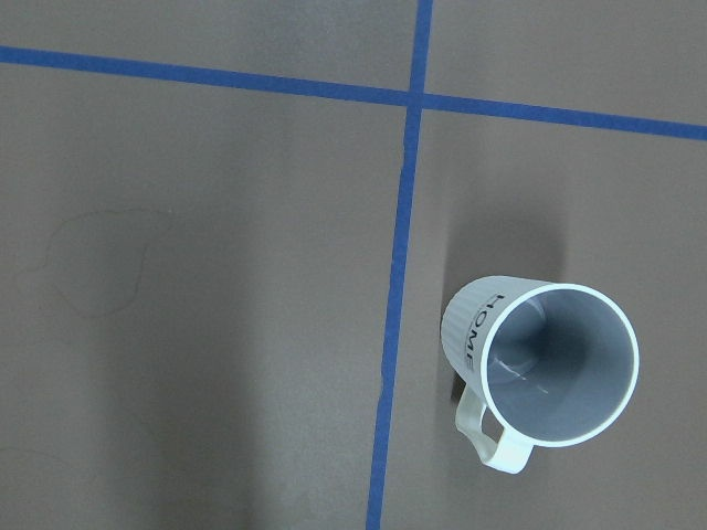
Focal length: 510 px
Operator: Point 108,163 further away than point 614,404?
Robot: Yes.
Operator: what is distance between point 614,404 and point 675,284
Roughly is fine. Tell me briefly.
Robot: 132mm or so.
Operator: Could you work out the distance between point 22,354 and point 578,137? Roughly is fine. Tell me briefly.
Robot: 395mm
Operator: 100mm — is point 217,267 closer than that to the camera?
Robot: No.
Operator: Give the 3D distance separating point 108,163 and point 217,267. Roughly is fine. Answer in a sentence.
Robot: I'd say 94mm.
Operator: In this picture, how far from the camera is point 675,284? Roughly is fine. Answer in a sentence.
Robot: I'd say 361mm.
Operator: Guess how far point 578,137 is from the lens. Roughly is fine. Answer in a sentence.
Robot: I'd say 349mm.
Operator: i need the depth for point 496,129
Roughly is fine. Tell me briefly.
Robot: 345mm or so.
